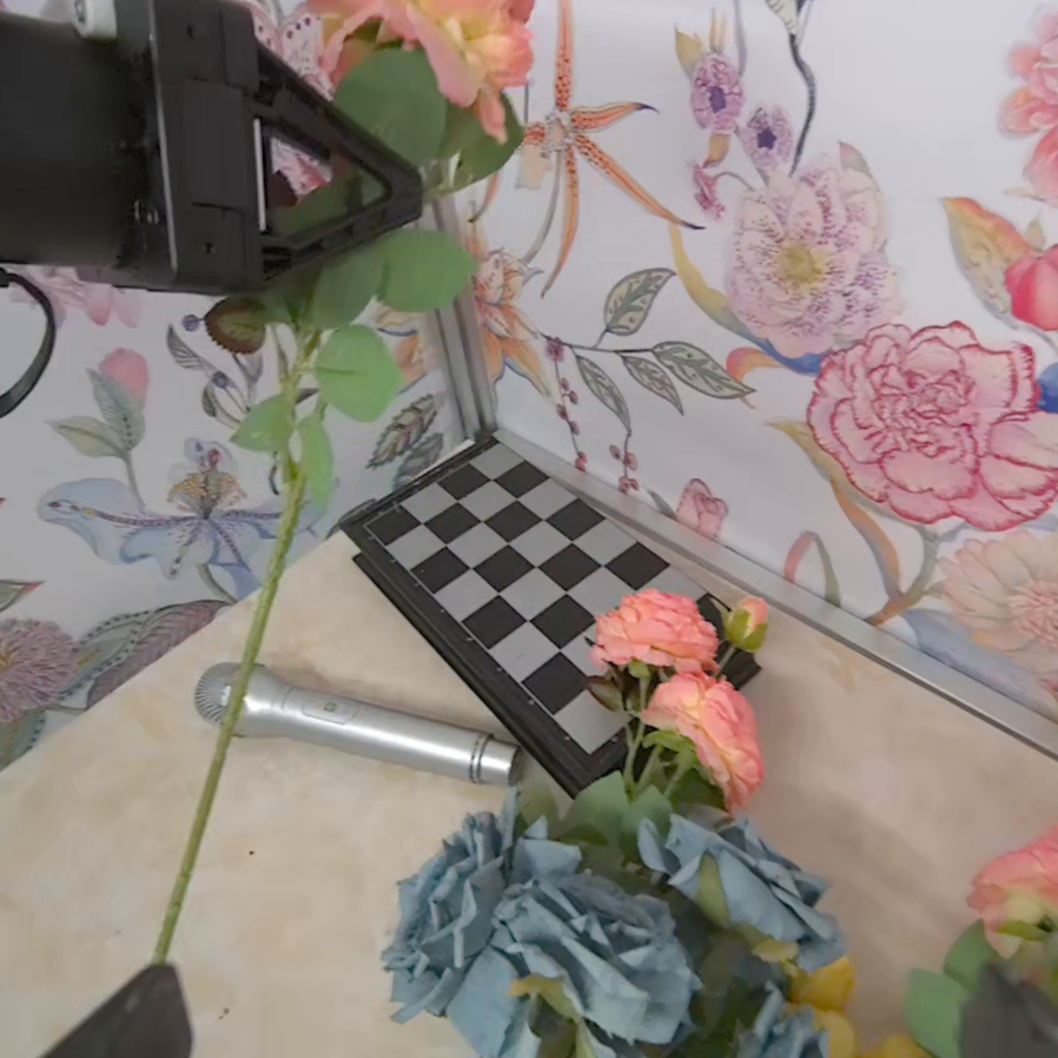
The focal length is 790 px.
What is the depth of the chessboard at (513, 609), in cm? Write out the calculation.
Actual size: about 16.7 cm
Edge pixels: (455, 668), (607, 517)
Size in the image = sqrt((607 - 455)^2 + (668 - 517)^2) = 214 px
Depth = focal length * actual size / size in the image = 790 * 16.7 / 214 = 61.6 cm
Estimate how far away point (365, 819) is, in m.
0.51
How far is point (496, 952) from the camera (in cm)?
34.1
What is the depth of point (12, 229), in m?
0.18
